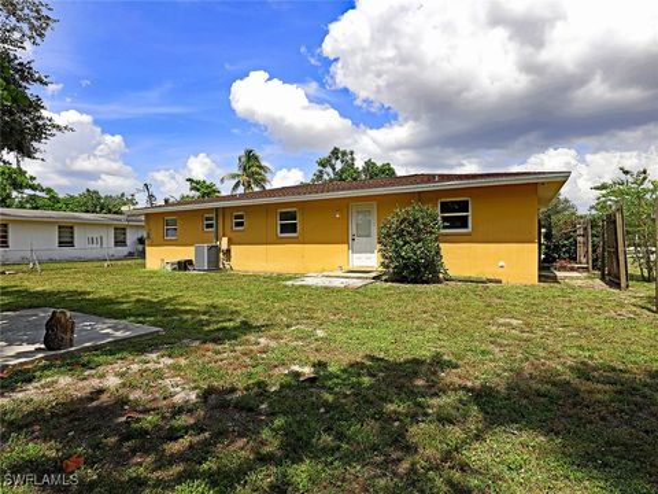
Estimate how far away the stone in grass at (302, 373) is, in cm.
359.8
